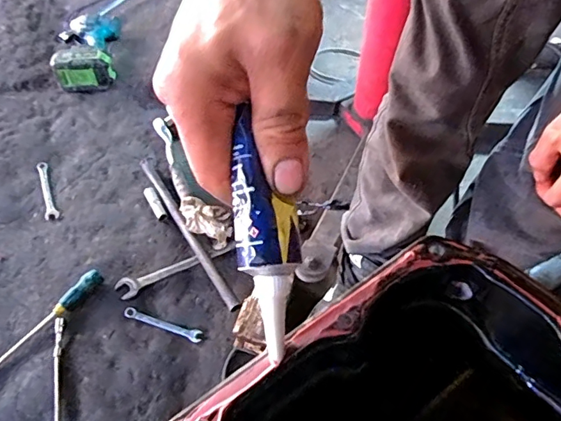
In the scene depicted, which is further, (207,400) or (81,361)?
(81,361)

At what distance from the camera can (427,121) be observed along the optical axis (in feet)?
1.651

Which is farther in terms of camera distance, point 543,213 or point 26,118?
point 26,118

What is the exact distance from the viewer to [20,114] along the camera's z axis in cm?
117.3

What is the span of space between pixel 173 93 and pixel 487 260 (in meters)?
0.176

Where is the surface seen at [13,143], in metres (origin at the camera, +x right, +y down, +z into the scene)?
(-0.604, -0.151, 1.099)

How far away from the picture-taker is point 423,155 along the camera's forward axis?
1.805ft

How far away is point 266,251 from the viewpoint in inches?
8.28

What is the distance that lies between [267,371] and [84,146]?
1028 mm

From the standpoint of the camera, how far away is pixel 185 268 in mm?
903

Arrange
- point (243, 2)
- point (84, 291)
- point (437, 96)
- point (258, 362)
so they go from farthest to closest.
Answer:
point (84, 291) → point (437, 96) → point (258, 362) → point (243, 2)

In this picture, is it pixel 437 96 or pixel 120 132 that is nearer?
pixel 437 96

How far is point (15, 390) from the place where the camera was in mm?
753

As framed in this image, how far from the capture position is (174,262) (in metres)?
0.925

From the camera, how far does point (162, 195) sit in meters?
1.001

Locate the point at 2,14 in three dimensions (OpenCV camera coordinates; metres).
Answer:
(-0.806, -0.567, 1.414)

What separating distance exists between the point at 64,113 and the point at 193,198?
1.585 ft

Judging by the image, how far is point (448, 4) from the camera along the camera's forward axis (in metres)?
0.429

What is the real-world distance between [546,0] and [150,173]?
81.0 centimetres

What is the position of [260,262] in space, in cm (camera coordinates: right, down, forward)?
(-0.9, 2.3, 21.1)

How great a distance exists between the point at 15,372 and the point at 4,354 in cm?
4.2

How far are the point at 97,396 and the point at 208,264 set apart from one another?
0.275m

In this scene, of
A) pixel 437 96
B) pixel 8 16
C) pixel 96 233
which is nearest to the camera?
pixel 437 96
